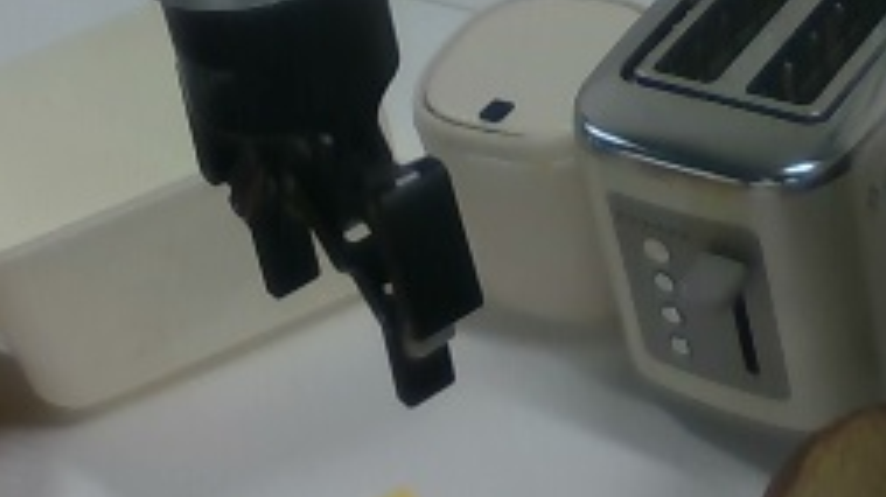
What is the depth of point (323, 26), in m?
0.691
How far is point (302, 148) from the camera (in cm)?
73.0
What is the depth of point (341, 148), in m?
0.712
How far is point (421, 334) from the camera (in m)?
0.711
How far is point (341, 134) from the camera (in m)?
0.710
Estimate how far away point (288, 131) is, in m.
0.705
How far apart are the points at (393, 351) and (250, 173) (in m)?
0.082
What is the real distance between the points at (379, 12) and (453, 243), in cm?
8.1
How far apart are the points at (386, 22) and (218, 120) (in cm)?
6.5
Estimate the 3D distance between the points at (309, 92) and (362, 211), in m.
0.060
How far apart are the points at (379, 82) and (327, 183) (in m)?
0.040
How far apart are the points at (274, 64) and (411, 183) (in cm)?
5.9
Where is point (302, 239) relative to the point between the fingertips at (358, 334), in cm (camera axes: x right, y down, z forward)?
-2.3, -3.2, 2.6
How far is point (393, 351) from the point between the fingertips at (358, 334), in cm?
5.6
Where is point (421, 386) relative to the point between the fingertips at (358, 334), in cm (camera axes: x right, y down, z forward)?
2.5, 1.1, -4.9
